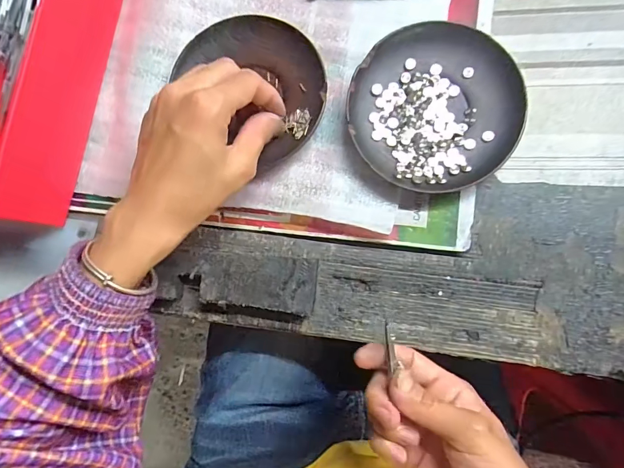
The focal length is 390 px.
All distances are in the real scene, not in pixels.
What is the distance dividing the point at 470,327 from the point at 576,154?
0.14 meters

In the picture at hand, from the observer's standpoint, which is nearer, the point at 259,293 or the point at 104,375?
the point at 104,375

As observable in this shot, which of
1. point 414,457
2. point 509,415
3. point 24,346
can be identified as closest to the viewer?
point 24,346

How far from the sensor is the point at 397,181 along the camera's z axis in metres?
0.27

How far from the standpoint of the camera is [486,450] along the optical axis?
21.6 cm

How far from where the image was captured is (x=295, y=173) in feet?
0.96

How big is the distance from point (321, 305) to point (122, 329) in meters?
0.14

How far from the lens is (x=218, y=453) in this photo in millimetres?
336

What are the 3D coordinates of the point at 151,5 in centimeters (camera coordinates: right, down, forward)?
(-12.7, -18.1, 30.8)

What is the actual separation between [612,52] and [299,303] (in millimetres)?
279

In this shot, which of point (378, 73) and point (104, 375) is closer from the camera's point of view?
point (104, 375)

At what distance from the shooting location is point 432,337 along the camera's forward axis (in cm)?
27.9

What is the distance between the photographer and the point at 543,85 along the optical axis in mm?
281

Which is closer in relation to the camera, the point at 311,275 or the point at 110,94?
the point at 311,275

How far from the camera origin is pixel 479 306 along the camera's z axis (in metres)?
0.28

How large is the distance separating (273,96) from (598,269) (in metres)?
0.25

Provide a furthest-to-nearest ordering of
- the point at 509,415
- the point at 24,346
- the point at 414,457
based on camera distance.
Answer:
1. the point at 509,415
2. the point at 414,457
3. the point at 24,346

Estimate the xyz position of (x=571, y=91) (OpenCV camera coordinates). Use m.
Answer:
(0.184, -0.101, 0.276)

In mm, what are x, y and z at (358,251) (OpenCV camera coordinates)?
(35, 13, 291)

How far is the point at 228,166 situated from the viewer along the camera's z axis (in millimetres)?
241

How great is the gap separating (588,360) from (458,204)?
133 millimetres

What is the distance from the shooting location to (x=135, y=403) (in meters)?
0.33

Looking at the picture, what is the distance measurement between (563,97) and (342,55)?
161 mm
